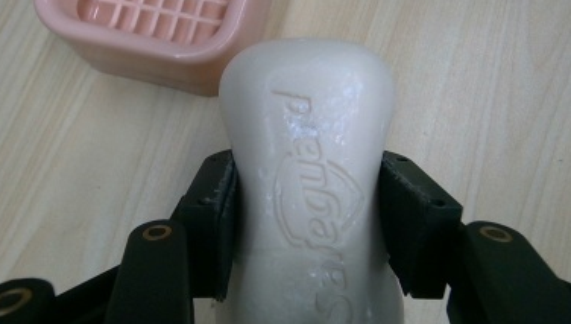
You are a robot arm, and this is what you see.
Verify: the dish at <117, 44> has smaller depth from the camera than the spot at pixel <261, 245>.
Answer: no
Checking: how far is the soap at <307, 178> from my camera right now (mm)?
Answer: 71
Please report the distance between the lens and the spot at pixel <211, 145>. [mm]
Answer: 147
Find the distance between the spot at pixel <511, 29> and the camera. [mm]
Answer: 157
